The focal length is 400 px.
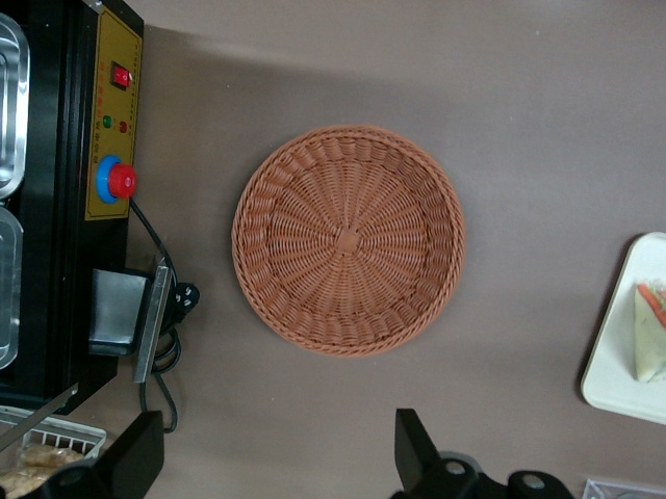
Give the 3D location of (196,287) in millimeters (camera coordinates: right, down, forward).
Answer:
(-190, 44, 548)

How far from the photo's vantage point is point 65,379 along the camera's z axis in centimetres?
45.8

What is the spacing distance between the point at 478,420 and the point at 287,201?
16.68 inches

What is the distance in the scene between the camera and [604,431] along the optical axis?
0.598 metres

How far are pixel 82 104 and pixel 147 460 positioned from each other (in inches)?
16.07

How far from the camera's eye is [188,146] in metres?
0.541

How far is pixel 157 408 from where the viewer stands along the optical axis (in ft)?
1.936

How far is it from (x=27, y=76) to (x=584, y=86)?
25.92 inches

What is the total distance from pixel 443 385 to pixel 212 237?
15.46 inches

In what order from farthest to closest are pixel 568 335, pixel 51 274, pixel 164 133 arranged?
pixel 568 335, pixel 164 133, pixel 51 274

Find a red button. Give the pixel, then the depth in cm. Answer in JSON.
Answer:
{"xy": [112, 179], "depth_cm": 46.2}

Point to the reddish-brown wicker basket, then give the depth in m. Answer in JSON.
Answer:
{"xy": [349, 239], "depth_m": 0.546}

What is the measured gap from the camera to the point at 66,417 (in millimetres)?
592

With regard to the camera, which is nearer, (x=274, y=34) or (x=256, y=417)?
(x=274, y=34)

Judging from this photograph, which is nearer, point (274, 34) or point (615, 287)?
point (274, 34)

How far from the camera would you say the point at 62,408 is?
0.462 m

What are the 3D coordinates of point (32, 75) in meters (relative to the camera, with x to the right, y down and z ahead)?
(-0.308, -0.183, 0.409)

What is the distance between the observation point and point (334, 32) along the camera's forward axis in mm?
524

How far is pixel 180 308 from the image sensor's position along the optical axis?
0.536 metres
